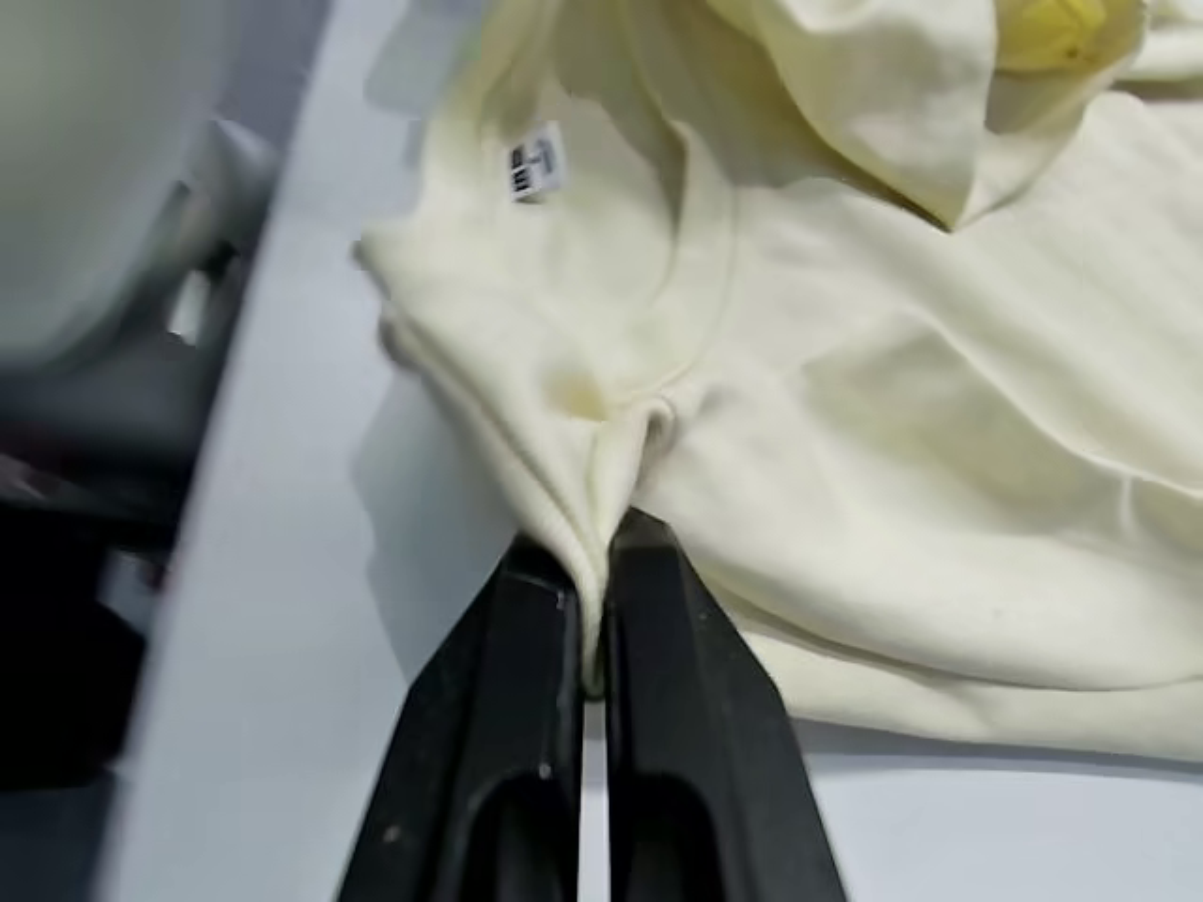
Horizontally, relative to the small label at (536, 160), is the fabric at (850, 309) left or right in the picture? Answer: right
To get the fabric at (850, 309) to the small label, which way does it have to go in the frame: down or up? Answer: up
Hey, can you tell me if the small label is wider than 32 millimetres? (Y/N) Answer: N
